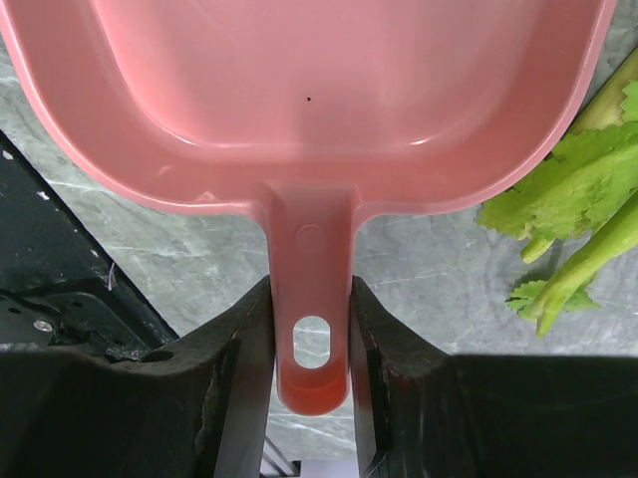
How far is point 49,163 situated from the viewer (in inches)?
6.22

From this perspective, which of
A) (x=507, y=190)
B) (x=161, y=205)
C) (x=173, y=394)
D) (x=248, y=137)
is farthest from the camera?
(x=507, y=190)

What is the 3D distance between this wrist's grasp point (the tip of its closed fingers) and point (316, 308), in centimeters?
2.1

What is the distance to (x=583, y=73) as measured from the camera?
0.313 ft

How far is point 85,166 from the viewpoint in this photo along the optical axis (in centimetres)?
10.3

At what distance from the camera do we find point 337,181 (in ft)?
0.398

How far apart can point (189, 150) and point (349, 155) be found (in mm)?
54

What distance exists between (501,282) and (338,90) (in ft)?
0.457

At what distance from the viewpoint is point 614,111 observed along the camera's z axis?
4.76 inches

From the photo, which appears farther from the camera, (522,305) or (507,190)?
(522,305)

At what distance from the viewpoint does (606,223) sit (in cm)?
13.5

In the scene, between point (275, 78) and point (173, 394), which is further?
point (275, 78)

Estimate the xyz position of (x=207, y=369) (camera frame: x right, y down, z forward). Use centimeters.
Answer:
(-1.9, 2.1, 6.2)

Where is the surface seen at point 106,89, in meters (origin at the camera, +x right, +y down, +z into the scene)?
(-0.067, -0.045, 0.117)

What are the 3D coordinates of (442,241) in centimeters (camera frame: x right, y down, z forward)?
(5.4, 0.2, 18.5)

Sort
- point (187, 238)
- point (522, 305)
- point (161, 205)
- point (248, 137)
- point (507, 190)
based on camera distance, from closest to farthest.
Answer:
point (161, 205)
point (248, 137)
point (507, 190)
point (187, 238)
point (522, 305)

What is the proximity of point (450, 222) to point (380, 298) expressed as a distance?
63 millimetres

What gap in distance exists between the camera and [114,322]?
229 mm

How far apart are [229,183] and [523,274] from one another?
0.515ft

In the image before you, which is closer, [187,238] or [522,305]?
[187,238]

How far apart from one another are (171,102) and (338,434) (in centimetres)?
34.9

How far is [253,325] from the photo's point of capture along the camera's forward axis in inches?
3.75

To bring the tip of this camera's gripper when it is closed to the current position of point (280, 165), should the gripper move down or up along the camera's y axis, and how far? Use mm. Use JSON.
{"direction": "up", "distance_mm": 42}

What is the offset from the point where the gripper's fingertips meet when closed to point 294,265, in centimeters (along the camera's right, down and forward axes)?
(-0.5, -1.0, -2.6)

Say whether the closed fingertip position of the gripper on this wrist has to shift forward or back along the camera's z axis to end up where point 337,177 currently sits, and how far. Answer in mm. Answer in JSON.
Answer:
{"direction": "back", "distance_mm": 25}

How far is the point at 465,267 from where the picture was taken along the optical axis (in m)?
0.197

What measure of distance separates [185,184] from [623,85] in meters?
0.136
